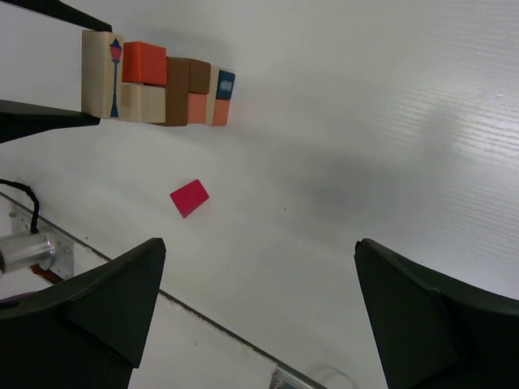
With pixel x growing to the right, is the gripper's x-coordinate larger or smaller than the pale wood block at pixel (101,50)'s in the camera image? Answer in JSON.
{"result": "larger"}
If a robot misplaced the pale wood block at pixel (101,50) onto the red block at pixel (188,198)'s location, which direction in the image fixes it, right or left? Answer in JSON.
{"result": "left"}
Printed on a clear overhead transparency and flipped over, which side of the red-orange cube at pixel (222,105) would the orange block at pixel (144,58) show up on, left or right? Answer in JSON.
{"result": "right"}
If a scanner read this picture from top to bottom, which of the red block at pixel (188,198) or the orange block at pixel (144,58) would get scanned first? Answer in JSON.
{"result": "the orange block"}
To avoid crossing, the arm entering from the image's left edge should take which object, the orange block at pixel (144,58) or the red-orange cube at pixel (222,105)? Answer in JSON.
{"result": "the orange block"}
